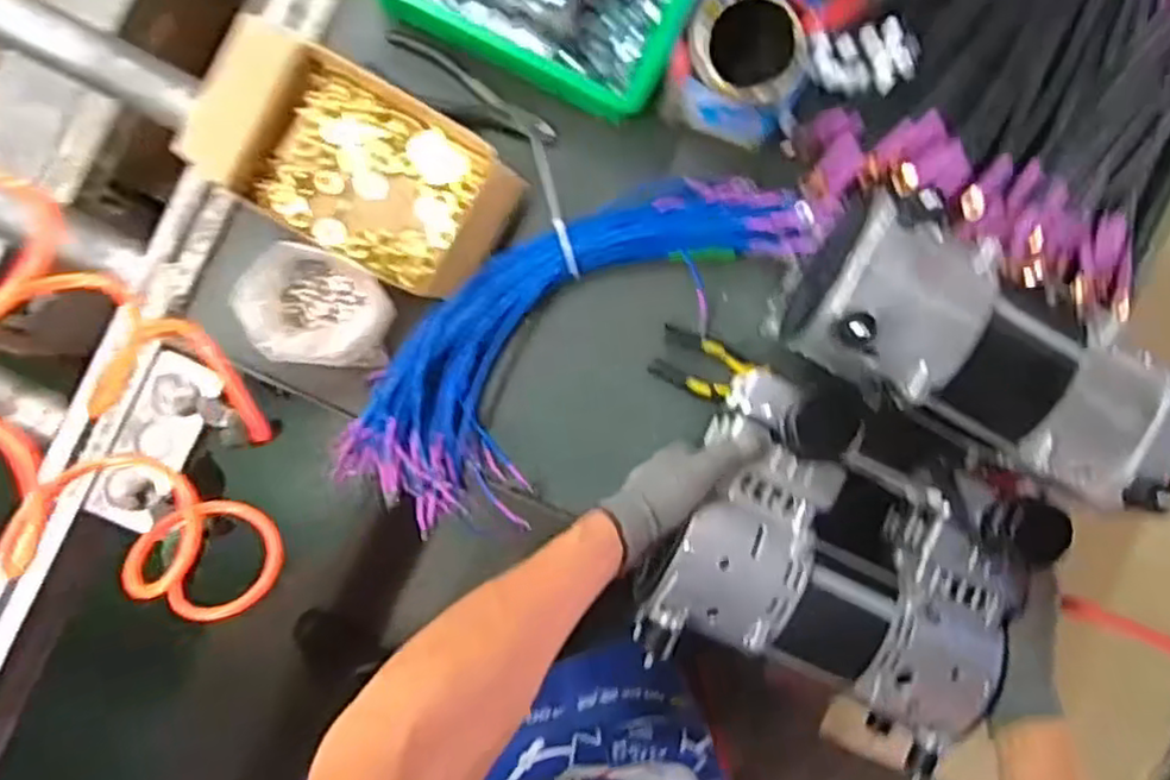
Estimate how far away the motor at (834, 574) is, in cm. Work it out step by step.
Opposite edges: (663, 551), (1011, 720)
Actual size ≈ 32.2 cm
Size in the image = √((1011 − 663)² + (720 − 551)²) = 387 px
Focal length ≈ 810 px
Depth = focal length × actual size / size in the image = 810 × 32.2 / 387 = 67.4 cm
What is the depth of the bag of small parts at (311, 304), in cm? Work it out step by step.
Opposite edges: (228, 304), (394, 305)
Actual size ≈ 13.8 cm
Size in the image = √((394 − 228)² + (305 − 304)²) = 166 px
Depth = focal length × actual size / size in the image = 810 × 13.8 / 166 = 67.3 cm
